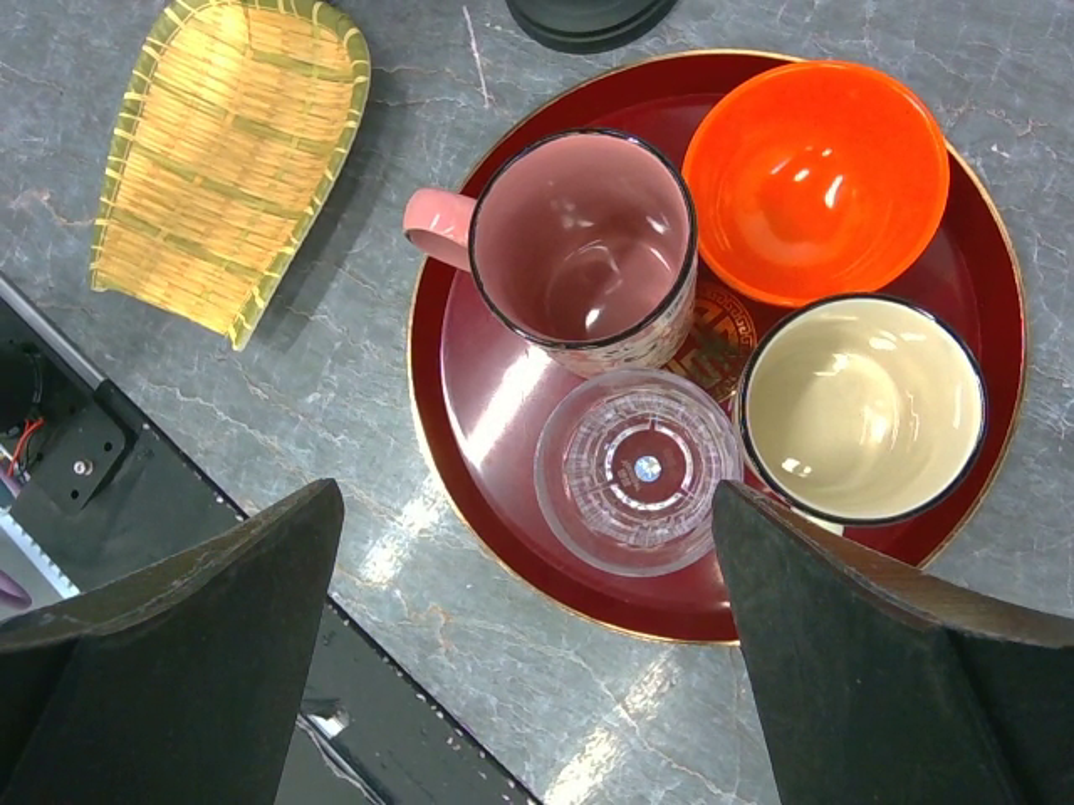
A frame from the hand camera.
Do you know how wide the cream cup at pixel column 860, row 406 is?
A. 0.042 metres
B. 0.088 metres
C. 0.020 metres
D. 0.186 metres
B
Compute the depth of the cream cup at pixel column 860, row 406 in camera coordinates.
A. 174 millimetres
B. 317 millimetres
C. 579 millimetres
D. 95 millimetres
B
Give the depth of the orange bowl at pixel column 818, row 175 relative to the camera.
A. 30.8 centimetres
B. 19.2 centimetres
A
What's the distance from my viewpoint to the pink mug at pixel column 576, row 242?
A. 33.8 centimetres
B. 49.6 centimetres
A
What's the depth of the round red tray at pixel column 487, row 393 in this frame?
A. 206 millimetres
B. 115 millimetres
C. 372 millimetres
C
